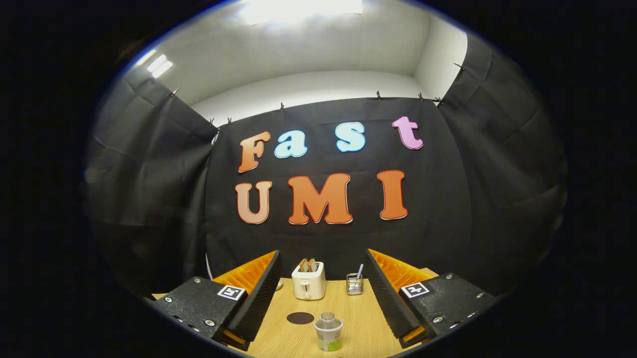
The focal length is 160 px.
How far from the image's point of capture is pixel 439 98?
960mm

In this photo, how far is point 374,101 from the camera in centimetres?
104.8

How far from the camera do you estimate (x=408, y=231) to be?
28.30 inches

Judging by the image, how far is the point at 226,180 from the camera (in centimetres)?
101.6

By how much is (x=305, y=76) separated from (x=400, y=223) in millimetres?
2468

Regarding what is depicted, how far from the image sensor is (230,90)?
2033 mm

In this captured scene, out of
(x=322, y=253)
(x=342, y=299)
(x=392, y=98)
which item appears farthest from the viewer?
(x=392, y=98)

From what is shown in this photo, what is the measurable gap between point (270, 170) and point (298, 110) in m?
0.616

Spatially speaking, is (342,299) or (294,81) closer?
(342,299)

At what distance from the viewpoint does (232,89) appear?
200.6 cm

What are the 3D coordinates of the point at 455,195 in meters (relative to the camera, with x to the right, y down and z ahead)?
(0.771, 0.068, 0.714)

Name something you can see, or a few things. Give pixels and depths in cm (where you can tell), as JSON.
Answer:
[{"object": "small clear bottle", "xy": [328, 332]}, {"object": "wooden counter", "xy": [359, 323]}, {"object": "white toaster", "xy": [308, 281], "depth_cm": 49.9}, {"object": "dark round coaster", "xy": [300, 318]}, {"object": "small glass cup", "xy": [355, 284]}]

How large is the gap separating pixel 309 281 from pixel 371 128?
100.3cm

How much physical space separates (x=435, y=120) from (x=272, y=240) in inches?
56.35

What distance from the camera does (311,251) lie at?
77.1 centimetres

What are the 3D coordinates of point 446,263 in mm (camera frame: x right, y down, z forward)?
(700, 508, 610)

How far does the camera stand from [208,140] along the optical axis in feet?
3.794

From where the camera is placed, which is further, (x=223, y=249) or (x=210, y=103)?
(x=210, y=103)
